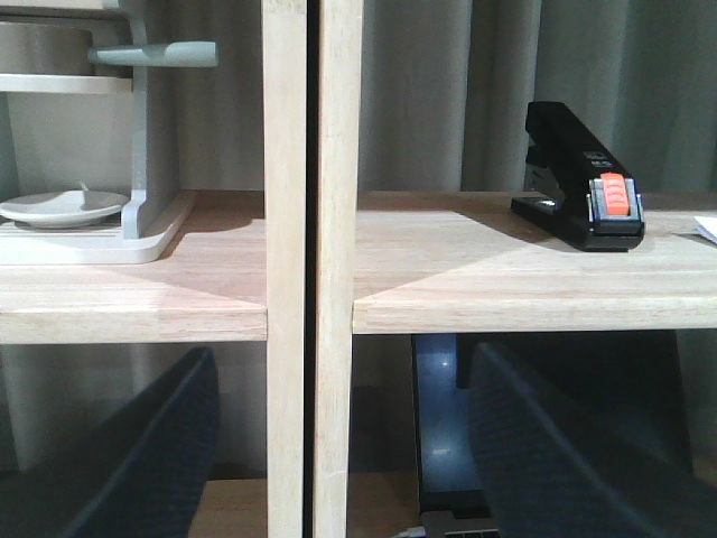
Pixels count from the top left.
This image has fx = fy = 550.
- Okay so which is closer to the fingers, the black stapler near (594, 213) or the paper near (706, 223)?
[1] the black stapler
[2] the paper
- [1] the black stapler
